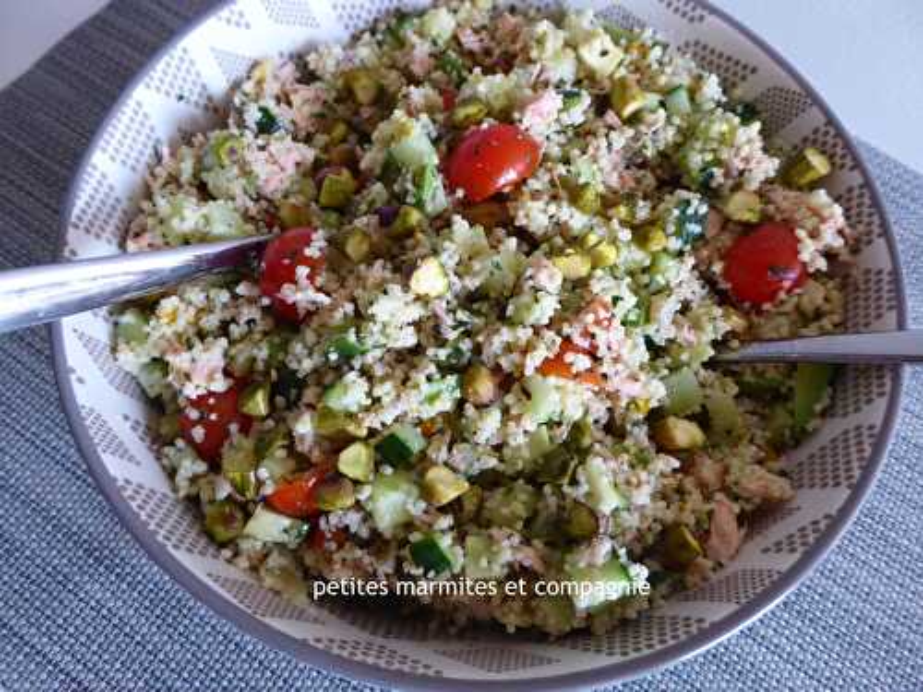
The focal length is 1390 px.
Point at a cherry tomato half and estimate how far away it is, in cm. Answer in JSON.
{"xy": [287, 268], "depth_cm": 41.7}
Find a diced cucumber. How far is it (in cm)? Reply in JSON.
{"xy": [599, 584], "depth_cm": 38.1}
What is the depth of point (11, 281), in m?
0.370
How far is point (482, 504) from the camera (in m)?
0.404
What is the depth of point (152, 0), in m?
0.543
